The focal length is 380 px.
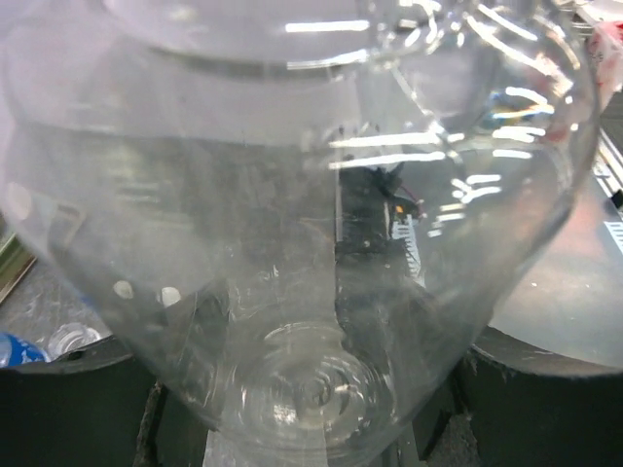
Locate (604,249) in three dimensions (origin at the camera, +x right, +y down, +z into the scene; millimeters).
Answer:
(479, 23, 627)

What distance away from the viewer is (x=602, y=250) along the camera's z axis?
0.625 metres

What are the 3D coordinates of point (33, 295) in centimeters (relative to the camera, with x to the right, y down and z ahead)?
(-38.1, 8.1, 50.8)

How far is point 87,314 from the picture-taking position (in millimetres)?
496

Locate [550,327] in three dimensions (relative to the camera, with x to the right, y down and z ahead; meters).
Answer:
(0.327, 0.129, 0.529)

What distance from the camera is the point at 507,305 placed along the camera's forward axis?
54.4 cm

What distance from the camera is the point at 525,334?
518 millimetres

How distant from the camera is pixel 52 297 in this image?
1.668 ft

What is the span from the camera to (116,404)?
2.69 inches

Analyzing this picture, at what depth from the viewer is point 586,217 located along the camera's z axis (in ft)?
2.196

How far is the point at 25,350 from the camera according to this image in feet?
1.008

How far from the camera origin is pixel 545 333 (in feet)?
1.715
